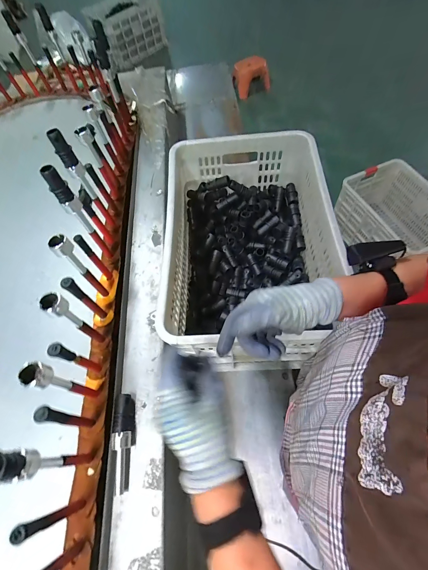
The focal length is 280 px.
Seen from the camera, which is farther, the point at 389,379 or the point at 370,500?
the point at 389,379

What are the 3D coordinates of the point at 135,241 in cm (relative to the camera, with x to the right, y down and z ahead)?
(-20.8, -11.6, 73.2)

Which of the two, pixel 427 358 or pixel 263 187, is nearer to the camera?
pixel 427 358

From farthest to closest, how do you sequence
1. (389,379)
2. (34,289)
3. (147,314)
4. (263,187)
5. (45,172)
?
(263,187) → (34,289) → (147,314) → (45,172) → (389,379)

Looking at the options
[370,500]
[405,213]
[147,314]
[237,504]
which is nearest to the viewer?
[370,500]

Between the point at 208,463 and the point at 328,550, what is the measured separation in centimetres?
12.0

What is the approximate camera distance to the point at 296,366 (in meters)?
0.70

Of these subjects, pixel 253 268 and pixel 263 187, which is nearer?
pixel 253 268

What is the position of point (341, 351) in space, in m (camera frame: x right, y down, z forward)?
(0.139, 0.073, 0.300)

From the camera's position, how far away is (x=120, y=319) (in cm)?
61.5

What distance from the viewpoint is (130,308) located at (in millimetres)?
630

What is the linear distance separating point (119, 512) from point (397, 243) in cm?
59.9

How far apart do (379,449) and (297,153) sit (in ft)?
2.49

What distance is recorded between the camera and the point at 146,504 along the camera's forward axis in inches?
17.80

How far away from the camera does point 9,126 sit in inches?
43.38

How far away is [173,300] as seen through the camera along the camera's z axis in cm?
56.7

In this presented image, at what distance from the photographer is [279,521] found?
569 mm

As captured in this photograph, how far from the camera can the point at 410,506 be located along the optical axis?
0.17 m

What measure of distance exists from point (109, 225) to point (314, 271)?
1.763ft

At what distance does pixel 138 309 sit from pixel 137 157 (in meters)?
0.60

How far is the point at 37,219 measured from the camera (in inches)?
30.27

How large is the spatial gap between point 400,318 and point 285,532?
1.841 feet

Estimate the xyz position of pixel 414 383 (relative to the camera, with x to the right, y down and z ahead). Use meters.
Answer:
(0.146, 0.072, 0.201)
